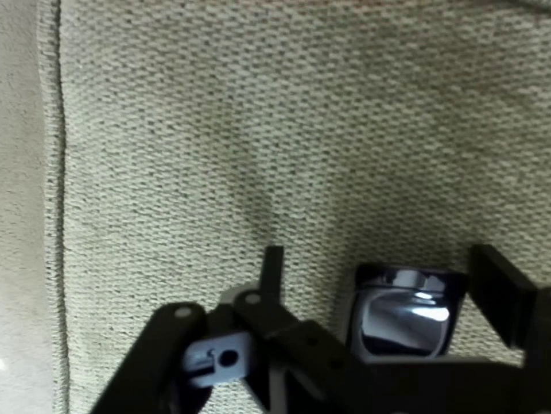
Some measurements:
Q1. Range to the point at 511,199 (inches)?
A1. 6.1in

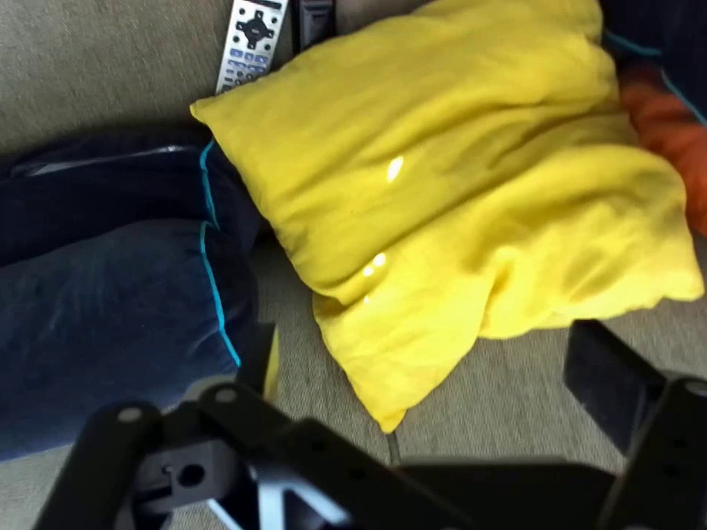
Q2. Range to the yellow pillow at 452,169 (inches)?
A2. 19.4in

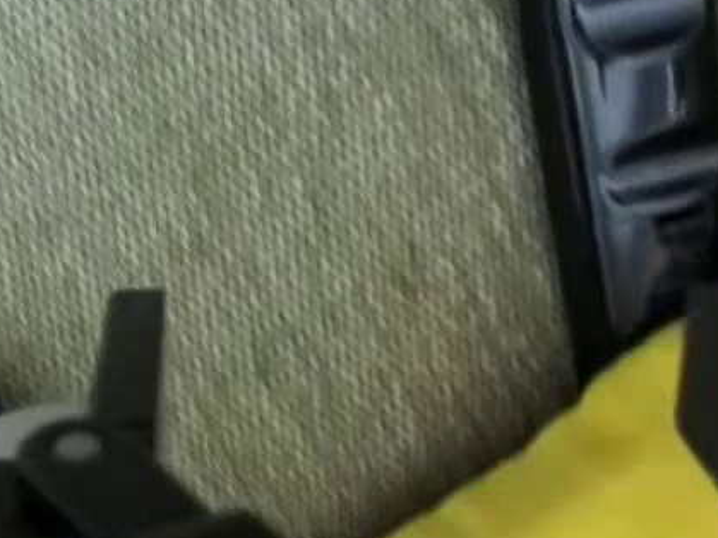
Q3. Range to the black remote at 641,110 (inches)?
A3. 11.8in

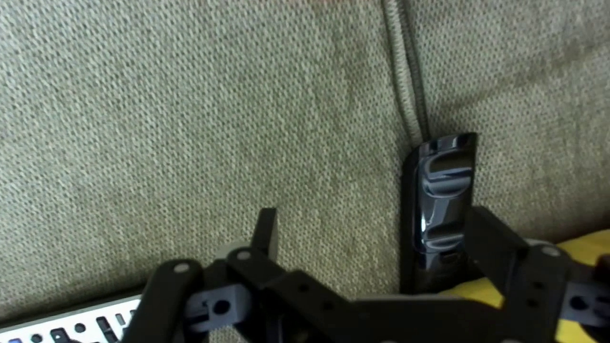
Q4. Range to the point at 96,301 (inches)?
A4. 8.3in

